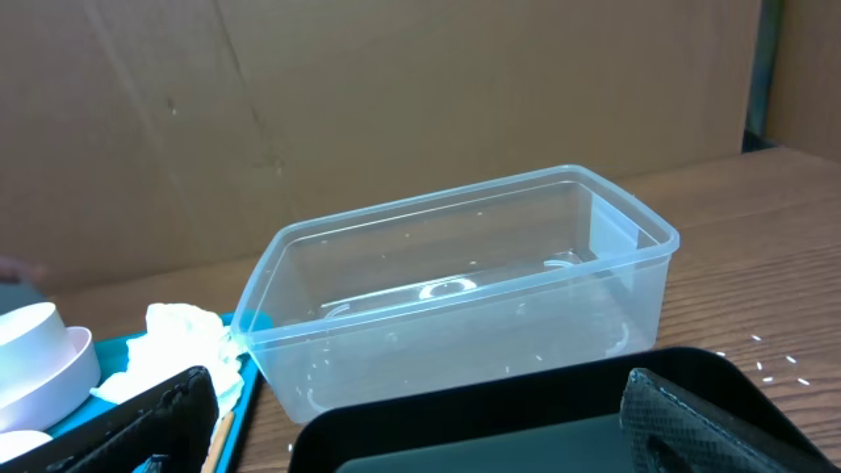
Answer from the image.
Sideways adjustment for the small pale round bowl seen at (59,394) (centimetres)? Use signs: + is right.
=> -31.3
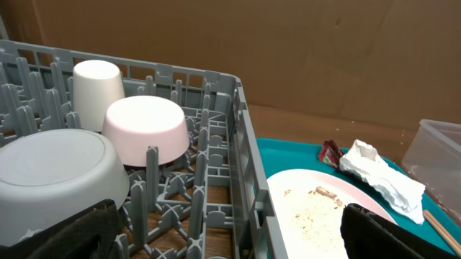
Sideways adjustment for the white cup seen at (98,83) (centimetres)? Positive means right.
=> -17.8
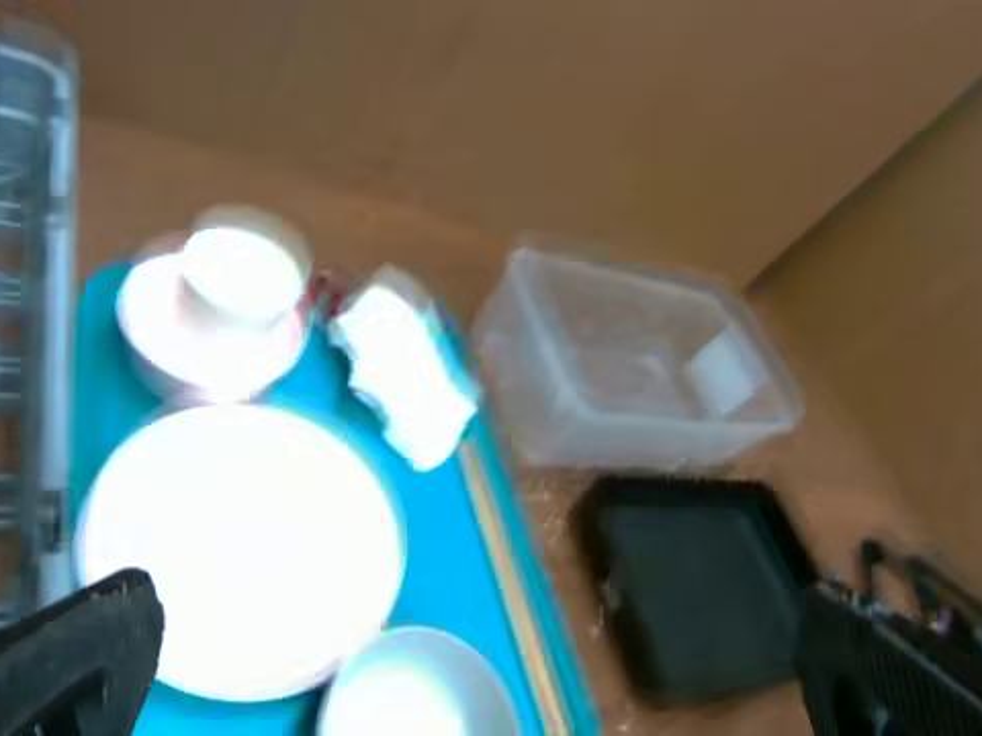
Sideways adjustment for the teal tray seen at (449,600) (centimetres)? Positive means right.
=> -2.1
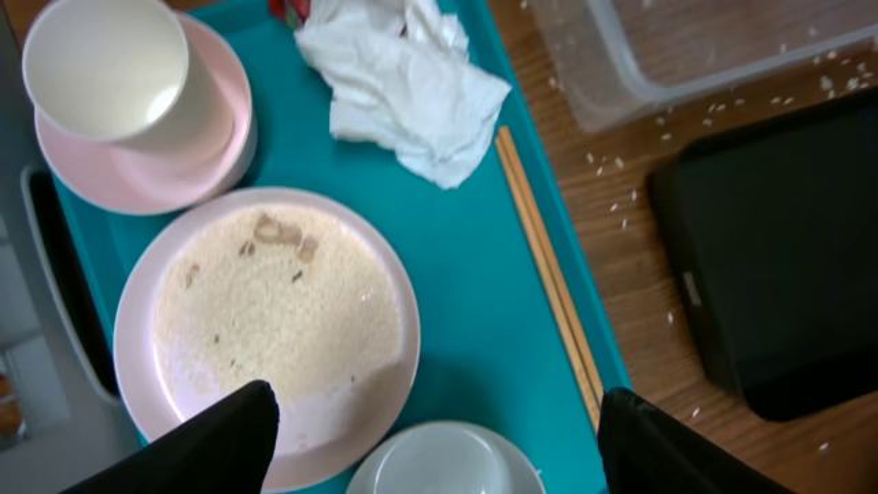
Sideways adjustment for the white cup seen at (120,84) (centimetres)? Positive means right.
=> -15.7
